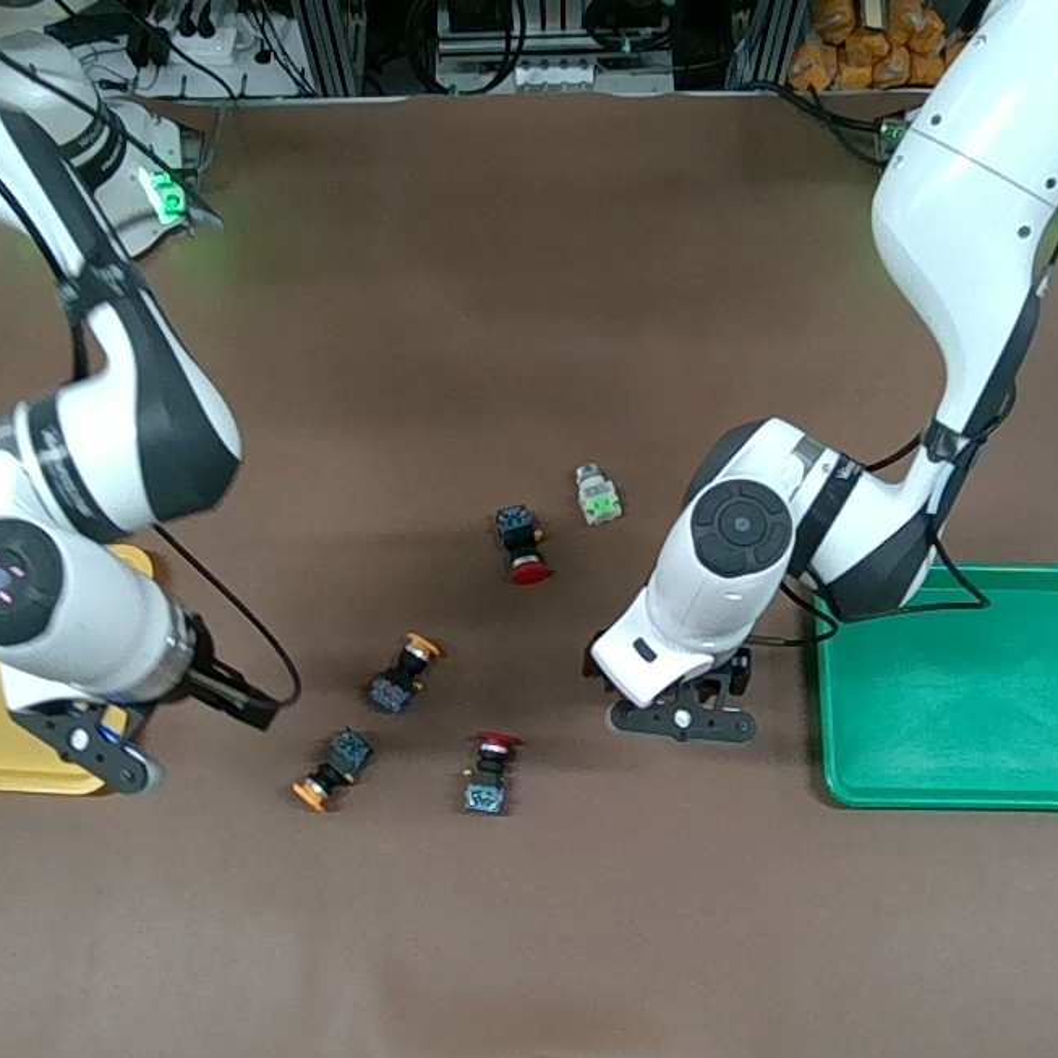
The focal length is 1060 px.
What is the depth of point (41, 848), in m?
1.046
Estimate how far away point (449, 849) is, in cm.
103.6
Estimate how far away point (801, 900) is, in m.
1.014
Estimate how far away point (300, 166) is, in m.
1.323
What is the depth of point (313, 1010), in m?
0.988
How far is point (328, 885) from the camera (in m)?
1.026
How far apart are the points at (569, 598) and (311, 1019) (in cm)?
48.2
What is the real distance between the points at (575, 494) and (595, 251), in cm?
32.2
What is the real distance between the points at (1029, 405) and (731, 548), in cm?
67.1
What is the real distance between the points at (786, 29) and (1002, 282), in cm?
164.1
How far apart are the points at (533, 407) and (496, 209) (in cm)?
27.0
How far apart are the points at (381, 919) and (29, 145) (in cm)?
71.9
